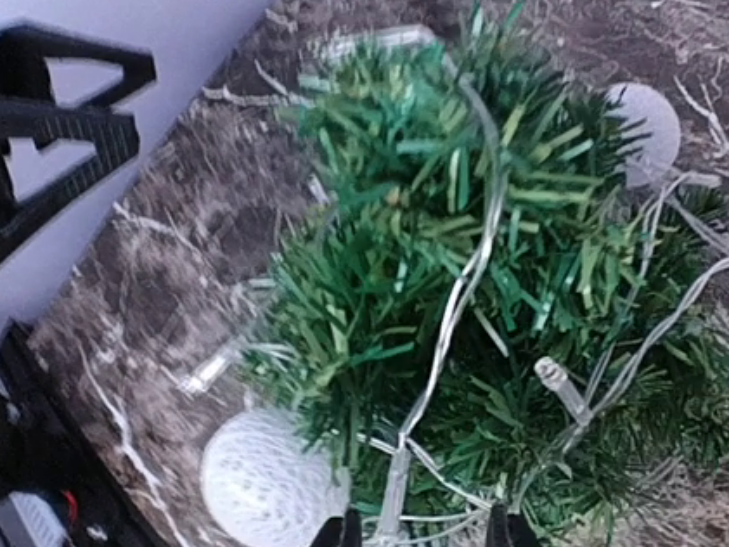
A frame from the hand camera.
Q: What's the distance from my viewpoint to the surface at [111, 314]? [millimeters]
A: approx. 556 mm
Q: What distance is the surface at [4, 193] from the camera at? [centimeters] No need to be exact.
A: approx. 19 cm
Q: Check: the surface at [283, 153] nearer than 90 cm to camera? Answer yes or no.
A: yes
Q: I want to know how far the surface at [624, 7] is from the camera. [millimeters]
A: approx. 444 mm
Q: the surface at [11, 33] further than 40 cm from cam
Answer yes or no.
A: no
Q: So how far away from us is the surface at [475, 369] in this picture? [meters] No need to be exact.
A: approx. 0.13 m
